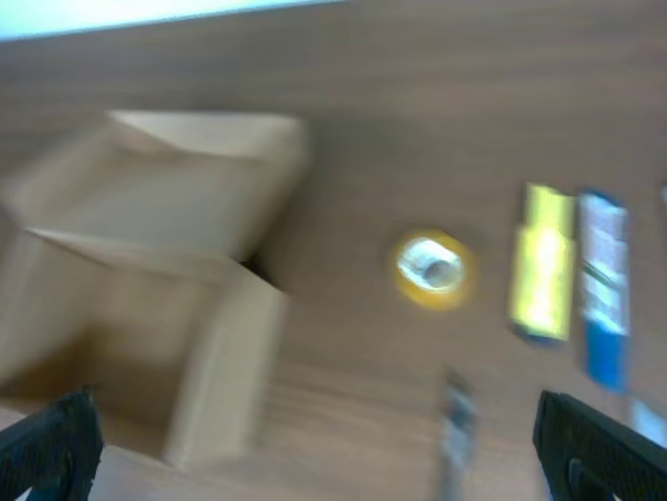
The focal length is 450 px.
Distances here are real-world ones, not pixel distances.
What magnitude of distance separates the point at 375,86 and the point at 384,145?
0.217 ft

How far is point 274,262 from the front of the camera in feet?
1.341

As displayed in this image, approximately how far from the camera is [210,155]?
0.425m

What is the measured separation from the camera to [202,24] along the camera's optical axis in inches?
20.85

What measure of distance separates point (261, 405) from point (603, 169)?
1.097 ft

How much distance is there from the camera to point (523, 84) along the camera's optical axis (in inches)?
15.71

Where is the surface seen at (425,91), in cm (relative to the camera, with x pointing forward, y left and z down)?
(42.2, -8.6, -14.9)

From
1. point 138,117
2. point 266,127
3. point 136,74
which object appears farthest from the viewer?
point 136,74

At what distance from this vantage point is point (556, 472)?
0.089 meters

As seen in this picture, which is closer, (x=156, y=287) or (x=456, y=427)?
(x=456, y=427)

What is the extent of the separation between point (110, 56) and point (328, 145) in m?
0.336

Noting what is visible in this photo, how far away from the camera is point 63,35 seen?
595mm

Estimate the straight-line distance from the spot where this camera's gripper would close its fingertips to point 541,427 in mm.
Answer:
46

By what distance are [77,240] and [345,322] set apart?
22.4 cm

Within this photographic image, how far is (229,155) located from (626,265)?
338 mm

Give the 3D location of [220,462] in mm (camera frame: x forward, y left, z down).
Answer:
(366, 93, 173)

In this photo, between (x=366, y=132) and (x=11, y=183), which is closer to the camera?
(x=366, y=132)

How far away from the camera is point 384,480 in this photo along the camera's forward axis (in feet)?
1.087

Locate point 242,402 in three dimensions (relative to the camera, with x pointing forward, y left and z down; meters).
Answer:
(0.346, 0.070, 0.117)

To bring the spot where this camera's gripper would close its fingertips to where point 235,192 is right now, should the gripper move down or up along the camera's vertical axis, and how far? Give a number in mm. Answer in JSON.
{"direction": "up", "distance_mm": 83}

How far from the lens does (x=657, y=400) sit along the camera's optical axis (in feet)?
0.998

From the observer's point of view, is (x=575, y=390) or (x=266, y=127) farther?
(x=266, y=127)

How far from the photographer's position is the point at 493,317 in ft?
1.136

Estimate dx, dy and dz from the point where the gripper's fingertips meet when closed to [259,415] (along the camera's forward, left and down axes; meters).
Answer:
(0.275, 0.059, 0.101)

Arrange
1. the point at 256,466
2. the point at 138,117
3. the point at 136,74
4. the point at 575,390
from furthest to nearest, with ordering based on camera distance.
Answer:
the point at 136,74 → the point at 138,117 → the point at 256,466 → the point at 575,390

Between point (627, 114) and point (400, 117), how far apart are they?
0.184m

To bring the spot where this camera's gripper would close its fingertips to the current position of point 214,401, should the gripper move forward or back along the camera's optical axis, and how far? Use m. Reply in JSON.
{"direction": "forward", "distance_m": 0.204}
